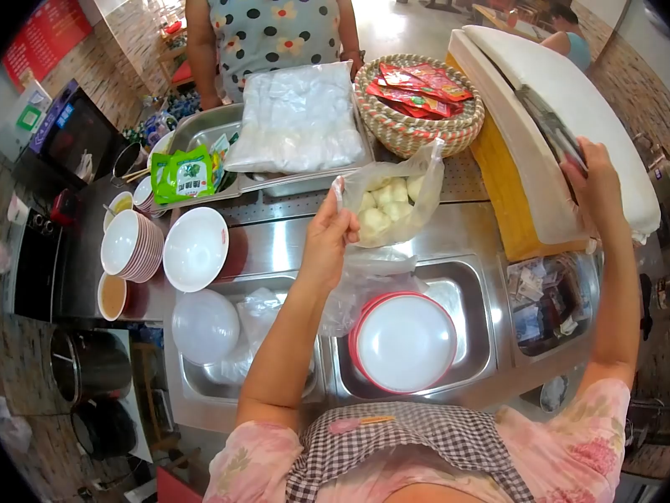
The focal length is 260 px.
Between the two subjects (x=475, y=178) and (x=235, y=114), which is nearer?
(x=475, y=178)

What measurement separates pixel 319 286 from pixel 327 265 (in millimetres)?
29

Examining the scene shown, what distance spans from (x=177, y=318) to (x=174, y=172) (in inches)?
13.80

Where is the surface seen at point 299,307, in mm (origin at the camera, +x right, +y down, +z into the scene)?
(-47, 72, 327)

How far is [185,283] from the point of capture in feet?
1.59

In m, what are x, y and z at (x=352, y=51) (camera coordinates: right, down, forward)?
(0.056, -0.743, 0.744)

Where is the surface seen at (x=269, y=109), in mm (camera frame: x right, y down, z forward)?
(-154, -327, 516)

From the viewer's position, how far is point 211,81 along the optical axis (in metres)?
0.66

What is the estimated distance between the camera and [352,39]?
0.71 meters

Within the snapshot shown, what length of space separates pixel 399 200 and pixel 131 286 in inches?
29.00

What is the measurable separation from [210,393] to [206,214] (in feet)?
1.22

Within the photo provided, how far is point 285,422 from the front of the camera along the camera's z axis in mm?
293

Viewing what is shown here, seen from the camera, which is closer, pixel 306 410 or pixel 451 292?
pixel 306 410

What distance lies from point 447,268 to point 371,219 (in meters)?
0.23

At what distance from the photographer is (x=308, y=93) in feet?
1.72

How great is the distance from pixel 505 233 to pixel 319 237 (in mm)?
403

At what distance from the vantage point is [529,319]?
0.43m

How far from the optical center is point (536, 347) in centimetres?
44.9

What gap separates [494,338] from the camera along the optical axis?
0.42 meters

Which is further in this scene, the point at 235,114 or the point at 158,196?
the point at 235,114

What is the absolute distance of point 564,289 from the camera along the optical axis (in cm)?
45.9
